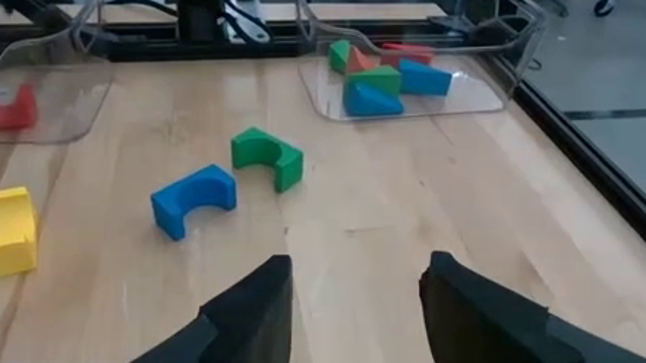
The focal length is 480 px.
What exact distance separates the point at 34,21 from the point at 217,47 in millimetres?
201

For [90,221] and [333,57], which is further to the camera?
[333,57]

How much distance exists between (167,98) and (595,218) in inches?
17.28

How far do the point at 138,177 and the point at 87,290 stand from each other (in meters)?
0.122

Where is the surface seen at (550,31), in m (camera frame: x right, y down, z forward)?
(1.407, -0.931, 2.974)

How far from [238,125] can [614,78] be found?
2666mm

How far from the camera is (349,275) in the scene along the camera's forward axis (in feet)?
1.149

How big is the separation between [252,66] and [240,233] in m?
0.282

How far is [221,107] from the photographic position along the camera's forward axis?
20.19 inches

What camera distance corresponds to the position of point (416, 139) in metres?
0.492

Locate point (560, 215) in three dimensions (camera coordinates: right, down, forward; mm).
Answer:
(208, 30, 418)

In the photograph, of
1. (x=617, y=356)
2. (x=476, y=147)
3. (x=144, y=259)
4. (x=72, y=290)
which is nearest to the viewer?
(x=617, y=356)

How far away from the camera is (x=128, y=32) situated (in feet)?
1.942

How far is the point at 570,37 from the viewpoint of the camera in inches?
115.46

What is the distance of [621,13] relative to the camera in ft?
10.857

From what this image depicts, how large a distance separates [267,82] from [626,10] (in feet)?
12.222

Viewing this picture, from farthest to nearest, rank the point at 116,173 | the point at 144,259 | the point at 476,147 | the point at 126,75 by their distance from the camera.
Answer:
the point at 126,75, the point at 476,147, the point at 116,173, the point at 144,259

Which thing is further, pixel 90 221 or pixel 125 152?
pixel 125 152

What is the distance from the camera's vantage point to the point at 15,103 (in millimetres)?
445

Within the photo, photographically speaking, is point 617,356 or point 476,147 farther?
point 476,147

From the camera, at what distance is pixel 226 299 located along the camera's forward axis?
7.9cm

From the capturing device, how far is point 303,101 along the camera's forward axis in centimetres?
53.4

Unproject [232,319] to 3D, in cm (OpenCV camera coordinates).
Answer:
(-1.4, 2.1, 7.1)
